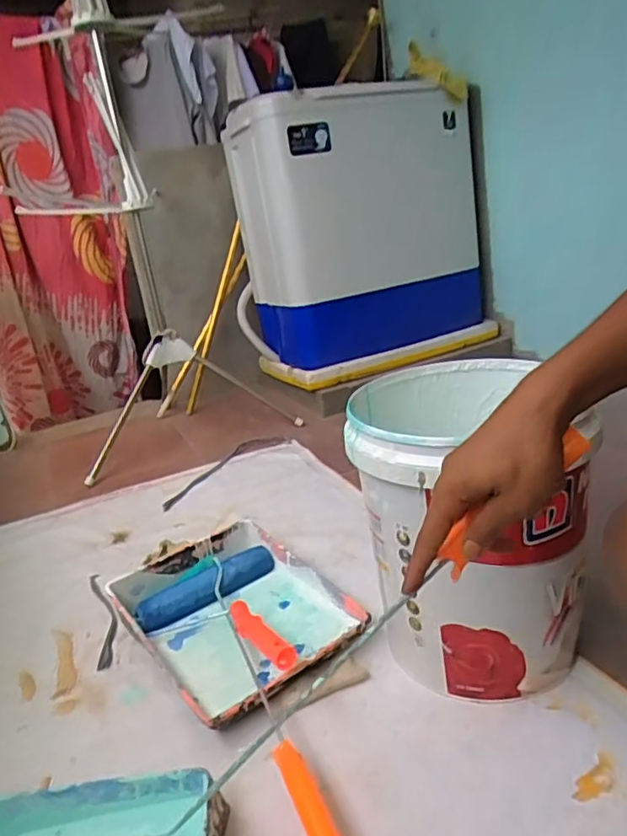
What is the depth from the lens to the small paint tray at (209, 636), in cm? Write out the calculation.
Edge pixels: (194, 714), (351, 595)
Actual span across the view ≈ 30.7 cm
Apparent span = √((351 - 194)² + (714 - 595)²) = 197 px
Focal length ≈ 610 px
Distance from the camera = focal length · actual span / apparent span = 610 · 30.7 / 197 = 95.1 cm
